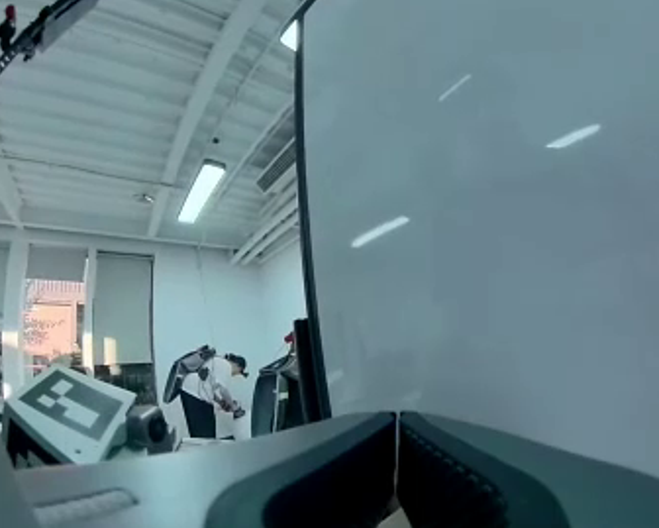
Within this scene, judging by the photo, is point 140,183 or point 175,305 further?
point 175,305

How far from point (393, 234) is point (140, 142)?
2.894 m

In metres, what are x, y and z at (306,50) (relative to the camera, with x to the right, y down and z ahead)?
(-0.050, -0.347, 0.432)

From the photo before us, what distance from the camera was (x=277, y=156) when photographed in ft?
8.361

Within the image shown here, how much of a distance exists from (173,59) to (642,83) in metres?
2.309

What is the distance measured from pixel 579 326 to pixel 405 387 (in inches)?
5.78

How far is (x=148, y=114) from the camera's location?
81.92 inches

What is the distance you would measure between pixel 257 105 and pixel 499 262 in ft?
7.814

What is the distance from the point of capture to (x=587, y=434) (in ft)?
0.377

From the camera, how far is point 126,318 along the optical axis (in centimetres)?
366.5

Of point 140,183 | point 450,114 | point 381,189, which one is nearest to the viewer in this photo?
point 450,114

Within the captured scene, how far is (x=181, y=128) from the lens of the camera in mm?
2048

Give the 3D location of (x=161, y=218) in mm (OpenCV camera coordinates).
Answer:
(-2048, -539, 3498)

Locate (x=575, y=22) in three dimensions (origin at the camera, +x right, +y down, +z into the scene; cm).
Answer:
(15.8, -17.2, 12.5)

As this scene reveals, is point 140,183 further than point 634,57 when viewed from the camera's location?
Yes

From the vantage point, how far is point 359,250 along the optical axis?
287mm

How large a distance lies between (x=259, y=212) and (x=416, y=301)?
12.279ft

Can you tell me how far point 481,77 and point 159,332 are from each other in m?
4.424

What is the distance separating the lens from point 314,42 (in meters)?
0.415

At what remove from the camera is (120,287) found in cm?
368.7

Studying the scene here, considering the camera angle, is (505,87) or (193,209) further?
(193,209)

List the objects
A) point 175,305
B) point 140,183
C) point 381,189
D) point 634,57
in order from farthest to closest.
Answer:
point 175,305 → point 140,183 → point 381,189 → point 634,57

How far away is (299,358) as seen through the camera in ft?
1.109
